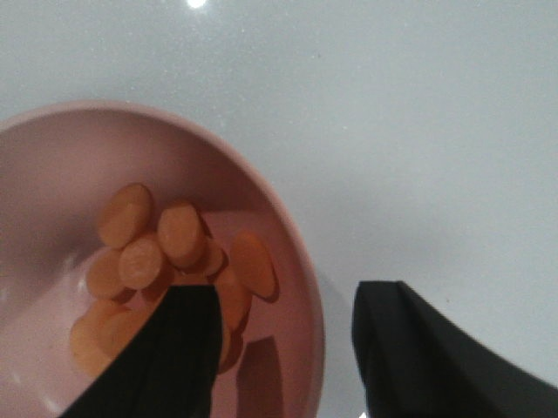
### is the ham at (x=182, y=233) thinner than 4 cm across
yes

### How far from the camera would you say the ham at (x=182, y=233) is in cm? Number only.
16.5

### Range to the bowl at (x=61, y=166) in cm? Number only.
15.5

